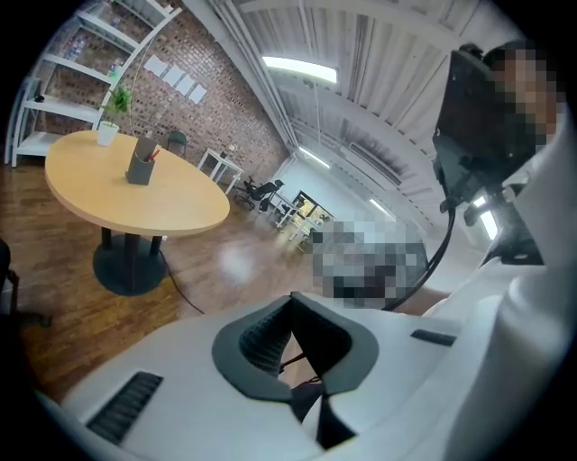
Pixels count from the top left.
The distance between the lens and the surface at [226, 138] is eight feet.
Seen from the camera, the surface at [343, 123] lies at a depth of eight feet.
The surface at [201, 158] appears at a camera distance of eight feet.
